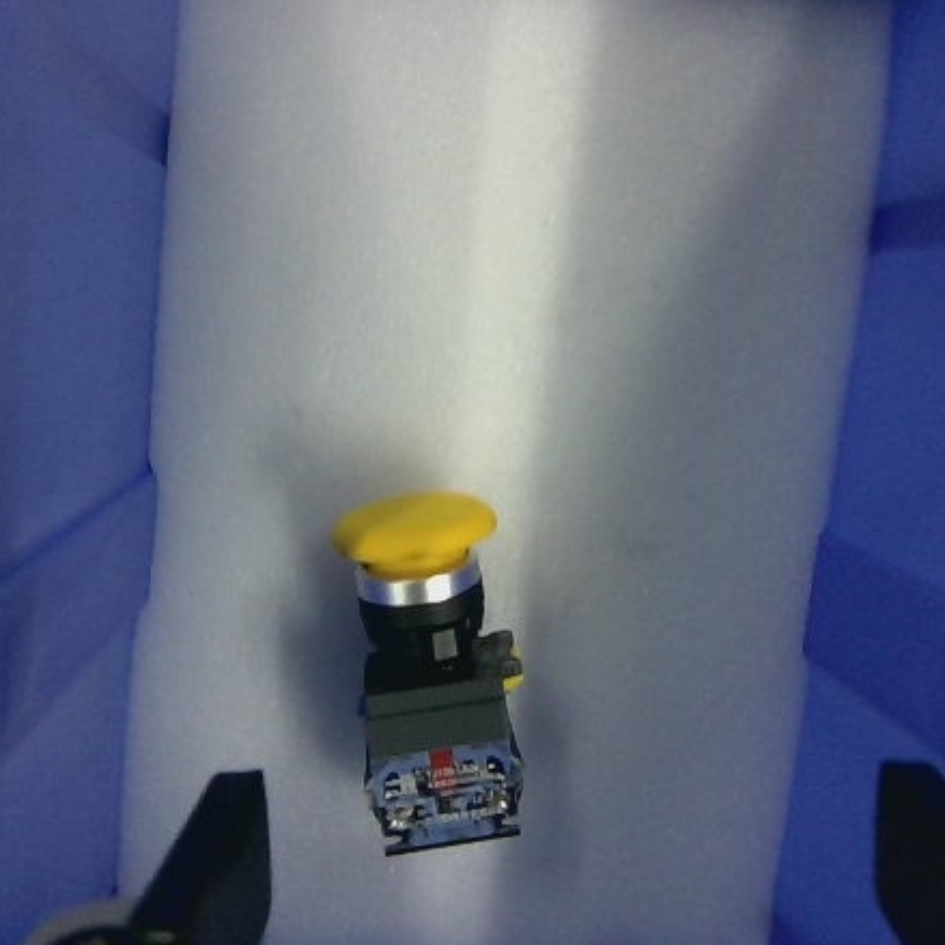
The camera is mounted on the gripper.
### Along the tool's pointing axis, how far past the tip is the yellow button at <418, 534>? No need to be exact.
0.07 metres

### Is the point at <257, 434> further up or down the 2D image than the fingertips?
Up

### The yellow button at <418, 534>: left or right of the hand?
Left

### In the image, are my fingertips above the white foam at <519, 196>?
No

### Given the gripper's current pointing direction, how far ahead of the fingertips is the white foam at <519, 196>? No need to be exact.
0.10 metres

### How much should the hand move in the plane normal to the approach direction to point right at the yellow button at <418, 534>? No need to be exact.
Left by 0.03 metres; up by 0.03 metres

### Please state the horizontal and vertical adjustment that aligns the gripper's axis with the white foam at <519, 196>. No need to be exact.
Left by 0.01 metres; up by 0.10 metres

